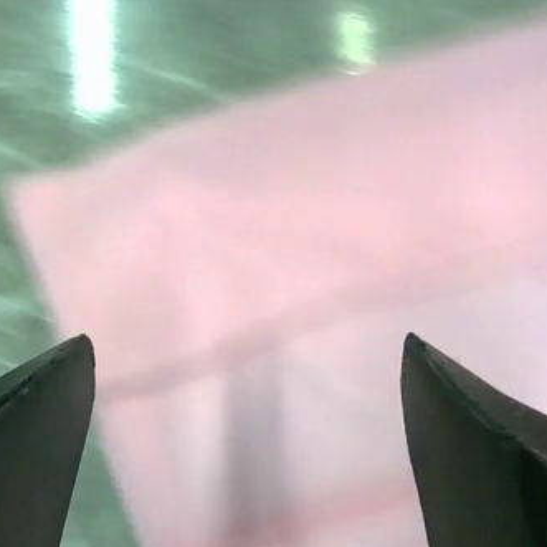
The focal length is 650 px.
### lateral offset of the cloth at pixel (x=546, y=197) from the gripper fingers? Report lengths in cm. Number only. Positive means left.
-12.5

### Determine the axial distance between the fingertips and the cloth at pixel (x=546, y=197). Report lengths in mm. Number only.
124

